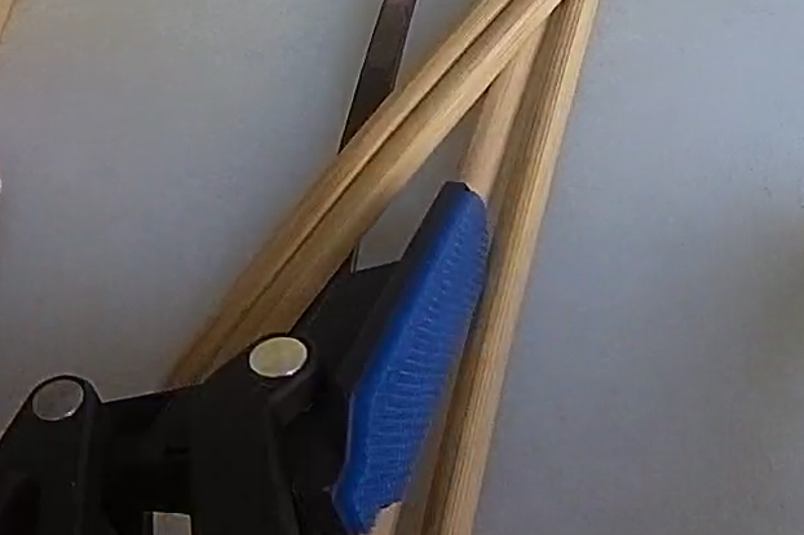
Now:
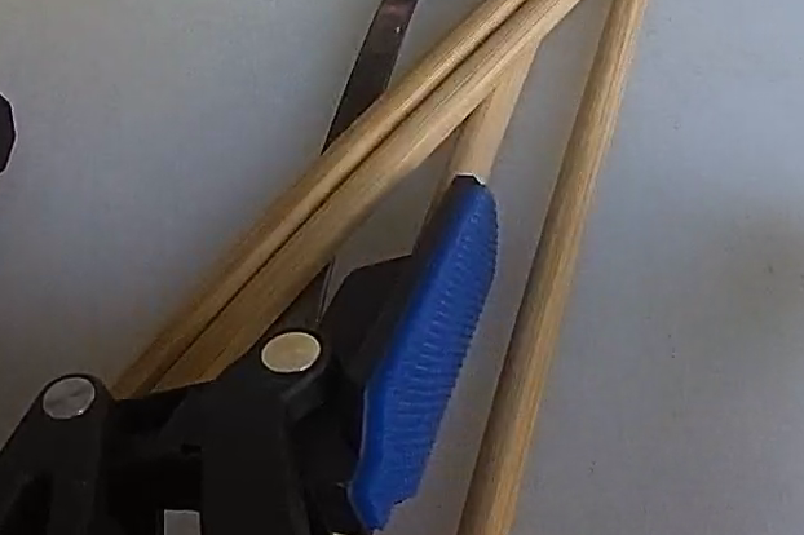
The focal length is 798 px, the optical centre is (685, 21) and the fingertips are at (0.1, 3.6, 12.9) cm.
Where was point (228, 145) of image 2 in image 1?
[255, 150]
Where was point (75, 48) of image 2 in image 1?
[106, 84]
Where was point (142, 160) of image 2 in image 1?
[177, 176]
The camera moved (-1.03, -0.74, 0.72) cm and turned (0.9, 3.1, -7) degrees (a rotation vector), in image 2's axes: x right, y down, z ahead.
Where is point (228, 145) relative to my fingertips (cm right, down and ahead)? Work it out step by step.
Same point in image 1: (255, 150)
Lens distortion: too large to triangulate
Estimated depth ≈ 13.2 cm
Right of the camera ≈ -8.7 cm
Down from the camera ≈ 2.3 cm
From the fingertips = (right, down, depth) - fingertips = (-8.7, 2.3, 13.2) - (0.1, 3.6, 12.9) = (-8.8, -1.3, 0.3) cm
Between the fingers? no
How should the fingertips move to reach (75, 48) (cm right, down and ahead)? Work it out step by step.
Same point in image 1: (106, 84)
Lens distortion: too large to triangulate
Estimated depth ≈ 14.3 cm
Right of the camera ≈ -14.0 cm
Down from the camera ≈ 0.6 cm
From the fingertips = (right, down, depth) - fingertips = (-14.0, 0.6, 14.3) - (0.1, 3.6, 12.9) = (-14.1, -3.0, 1.4) cm
Between the fingers? no
